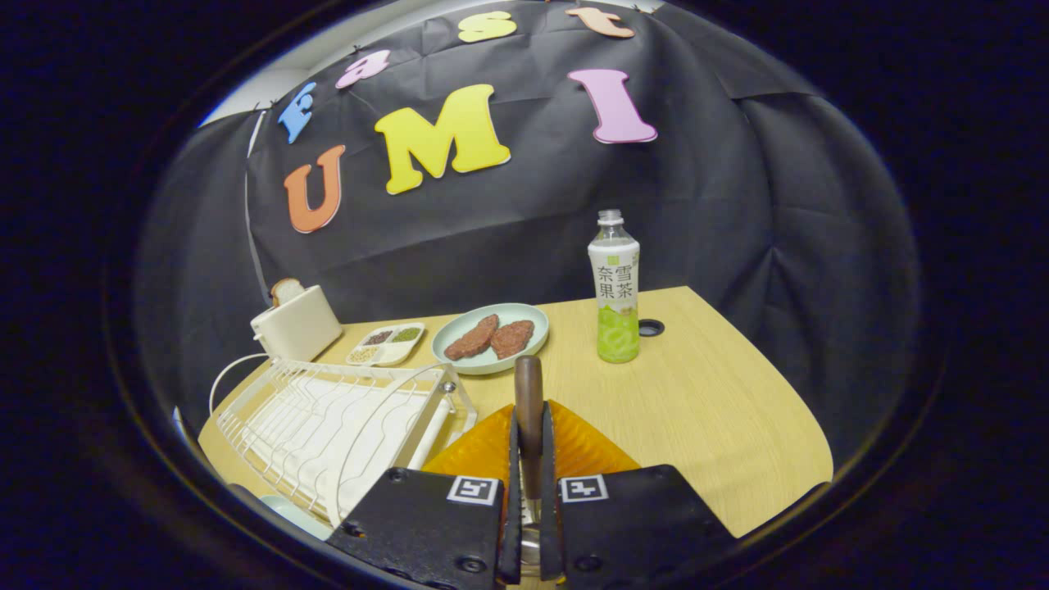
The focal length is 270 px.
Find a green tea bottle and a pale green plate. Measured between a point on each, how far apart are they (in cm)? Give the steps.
Green tea bottle: pixel (616, 288), depth ≈ 29.5 cm
Pale green plate: pixel (492, 338), depth ≈ 42.8 cm
Difference in the image plane ≈ 18.5 cm
Depth difference = 42.8 - 29.5 = 13.3 cm
Total distance = √(difference in the image plane² + depth difference²) = √(18.5² + 13.3²) = 22.8 cm
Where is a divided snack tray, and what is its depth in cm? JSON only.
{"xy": [387, 344], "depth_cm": 46.2}
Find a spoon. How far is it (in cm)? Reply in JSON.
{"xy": [528, 397], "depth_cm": 12.4}
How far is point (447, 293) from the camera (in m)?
0.668
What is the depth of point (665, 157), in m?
0.472
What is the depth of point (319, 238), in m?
0.603
